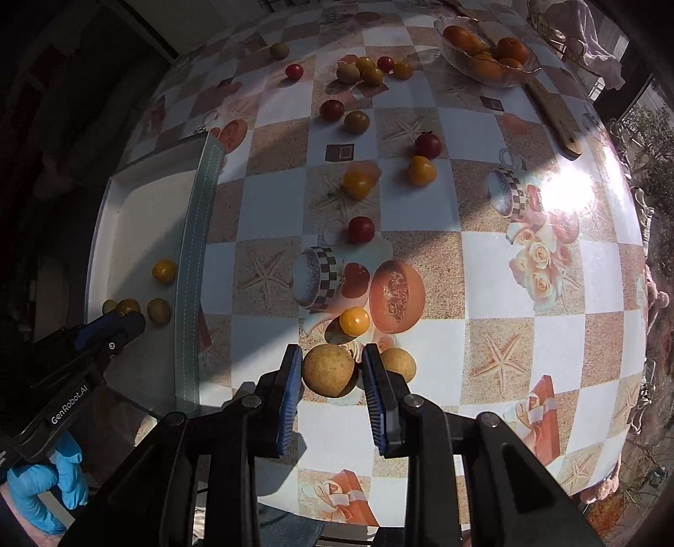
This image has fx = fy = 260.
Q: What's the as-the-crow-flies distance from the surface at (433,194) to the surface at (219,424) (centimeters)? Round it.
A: 20 centimeters
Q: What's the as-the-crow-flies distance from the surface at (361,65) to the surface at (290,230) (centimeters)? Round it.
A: 20 centimeters
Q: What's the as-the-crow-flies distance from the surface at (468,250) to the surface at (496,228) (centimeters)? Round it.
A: 3 centimeters
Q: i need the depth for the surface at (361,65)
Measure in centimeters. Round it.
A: 20 centimeters
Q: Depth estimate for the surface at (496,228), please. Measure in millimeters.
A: 171 millimeters
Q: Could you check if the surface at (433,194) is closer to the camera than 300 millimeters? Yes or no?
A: yes
